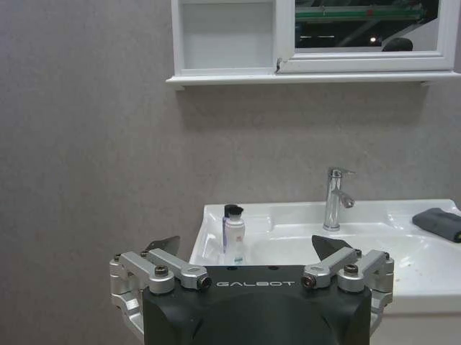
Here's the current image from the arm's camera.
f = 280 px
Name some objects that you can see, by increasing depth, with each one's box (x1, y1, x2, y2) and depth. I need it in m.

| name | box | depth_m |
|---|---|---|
| white sink | [190, 200, 461, 345] | 0.474 |
| white bottle | [225, 206, 245, 265] | 0.575 |
| purple bottle | [223, 204, 238, 253] | 0.602 |
| dark gray towel | [413, 208, 461, 243] | 0.768 |
| silver faucet | [323, 167, 355, 231] | 0.831 |

